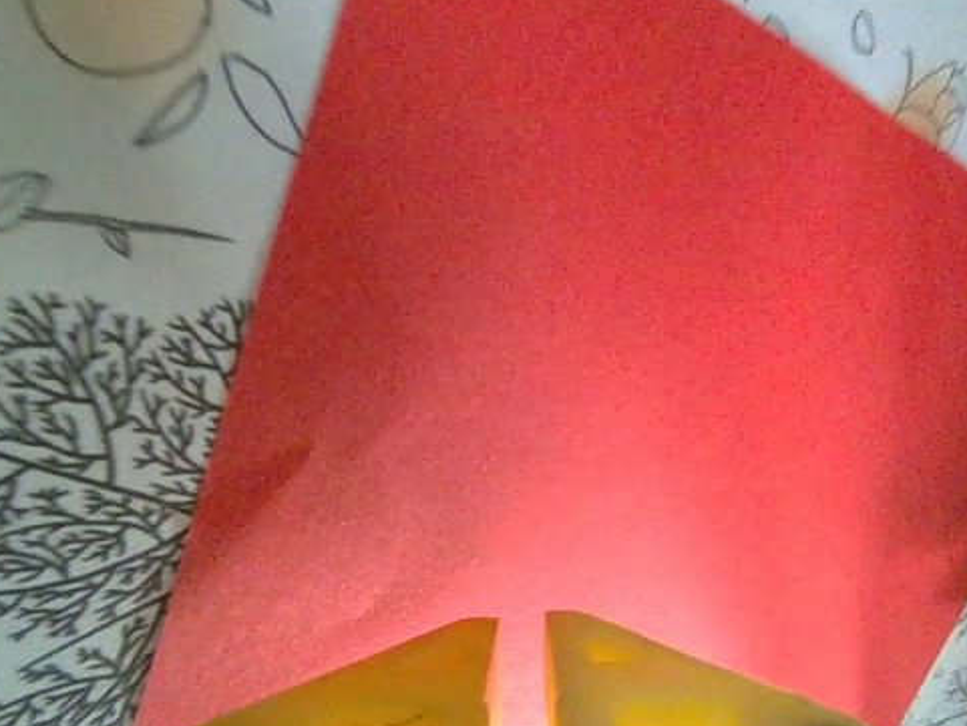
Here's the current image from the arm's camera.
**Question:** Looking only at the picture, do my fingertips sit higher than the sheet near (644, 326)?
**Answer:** No.

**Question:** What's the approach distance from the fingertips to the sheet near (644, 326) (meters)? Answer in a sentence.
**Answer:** Moving straight along its axis, the tool tip reaches the level of the sheet near (644, 326) after 0.023 m.

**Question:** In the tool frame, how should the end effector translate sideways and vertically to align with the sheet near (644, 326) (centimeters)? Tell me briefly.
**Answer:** The gripper should go 1.5 cm right and 3.3 cm up.

